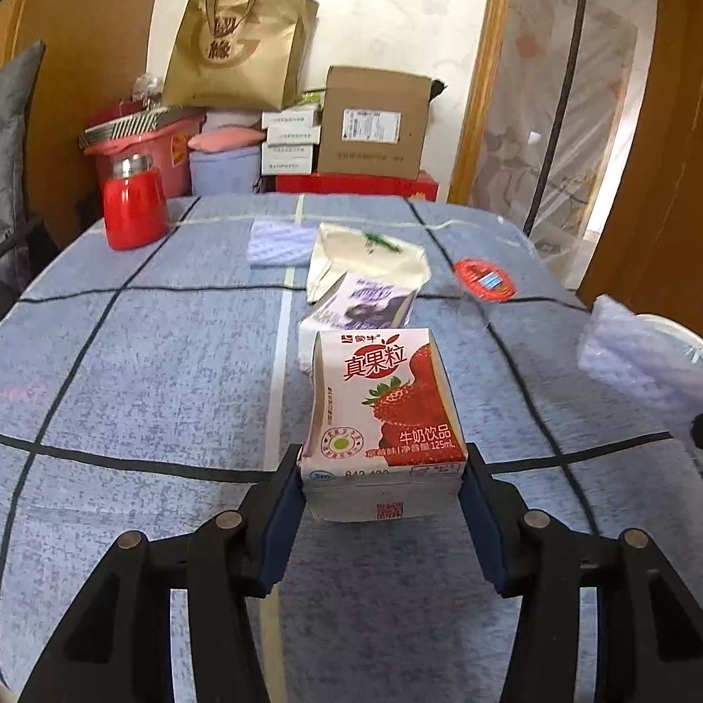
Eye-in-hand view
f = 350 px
Is it true that the red lid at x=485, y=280 is anywhere but the left half of the image? Format: JSON
=> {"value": "yes"}
A vertical line starts at the photo's centre and slides sideways. To reach a side edge without ever crossing the red lid, which way should it slide, right or left? Format: JSON
=> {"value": "left"}
